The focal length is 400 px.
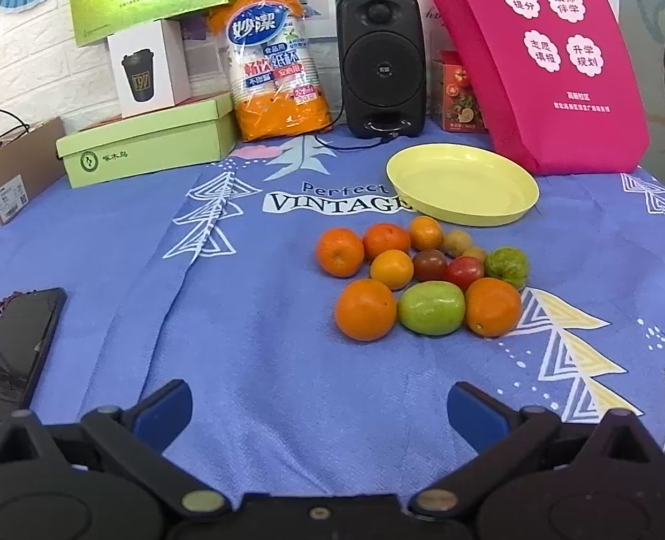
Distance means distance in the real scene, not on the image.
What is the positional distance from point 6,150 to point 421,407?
709 mm

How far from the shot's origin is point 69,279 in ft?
1.167

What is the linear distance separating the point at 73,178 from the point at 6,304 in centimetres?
31.4

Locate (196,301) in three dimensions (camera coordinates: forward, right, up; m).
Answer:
(0.315, -0.112, -0.026)

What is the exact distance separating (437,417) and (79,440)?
0.633 feet

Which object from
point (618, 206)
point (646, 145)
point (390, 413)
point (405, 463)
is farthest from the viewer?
point (646, 145)

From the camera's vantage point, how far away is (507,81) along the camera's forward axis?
0.450m

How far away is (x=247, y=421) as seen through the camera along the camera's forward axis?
0.722 ft

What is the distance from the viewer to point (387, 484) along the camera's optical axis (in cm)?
18.8

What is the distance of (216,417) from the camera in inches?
8.88

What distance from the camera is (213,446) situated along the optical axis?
8.28 inches

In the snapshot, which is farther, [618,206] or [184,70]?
[184,70]

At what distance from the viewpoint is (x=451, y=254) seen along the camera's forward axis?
1.139 feet

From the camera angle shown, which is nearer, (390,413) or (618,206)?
(390,413)

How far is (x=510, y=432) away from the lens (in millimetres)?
82

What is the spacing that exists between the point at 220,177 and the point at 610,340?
0.481 m

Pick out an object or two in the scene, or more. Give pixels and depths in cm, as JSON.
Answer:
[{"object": "black speaker", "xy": [381, 63], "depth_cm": 52.5}, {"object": "green fruit", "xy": [432, 308], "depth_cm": 26.3}, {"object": "empty yellow plate", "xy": [462, 191], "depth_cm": 45.0}, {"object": "black phone", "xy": [15, 355], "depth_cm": 25.8}, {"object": "pink tote bag", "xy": [543, 59], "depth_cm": 46.6}]

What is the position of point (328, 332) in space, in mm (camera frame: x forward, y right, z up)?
(284, -3, -45)
